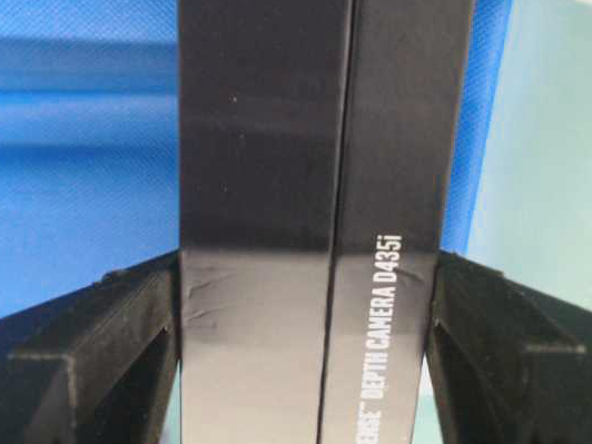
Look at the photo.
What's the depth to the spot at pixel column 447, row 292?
Close to 12.7 centimetres.
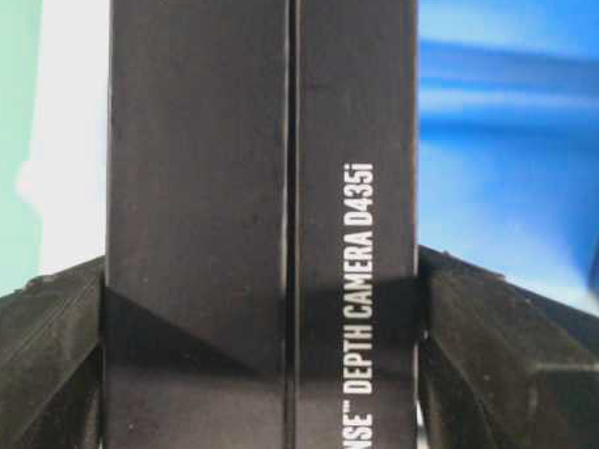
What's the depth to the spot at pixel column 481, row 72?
Close to 38.4 centimetres.
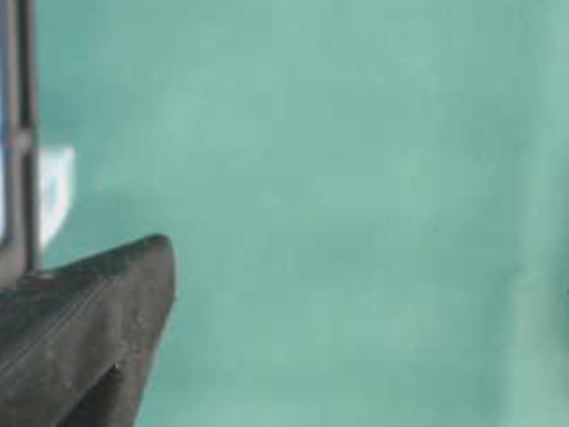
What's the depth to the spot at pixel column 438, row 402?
Close to 43.9 centimetres.
